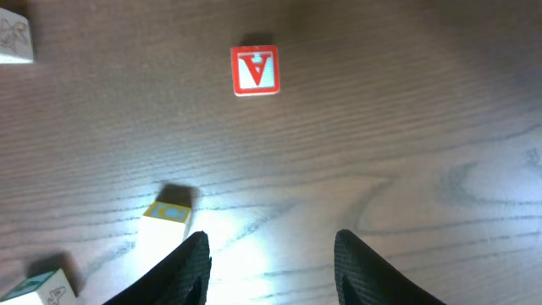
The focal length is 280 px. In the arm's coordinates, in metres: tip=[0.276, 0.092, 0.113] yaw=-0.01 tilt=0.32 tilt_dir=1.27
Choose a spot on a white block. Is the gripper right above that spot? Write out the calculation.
White block: pixel (15, 42)
Spot straight below the gripper: (254, 175)
Gap right in the image ≈ -0.154 m
Gap up in the image ≈ 0.093 m
Image right, in the arm's axes = (cos(yaw), sin(yaw)) = (cos(-0.01), sin(-0.01)) = (1.000, -0.010)
Image up, in the arm's axes = (-sin(yaw), cos(yaw)) = (0.010, 1.000)
Move = gap right × image right + gap up × image up = -0.154 × (1.000, -0.010) + 0.093 × (0.010, 1.000) = (-0.153, 0.095) m
Target = tip + move = (0.276, 0.092) + (-0.153, 0.095) = (0.123, 0.187) m
Length of the move = √((-0.153)² + 0.095²) = 0.180 m
Lined up (within 0.02 m)? 0.180 ≥ 0.02, so no
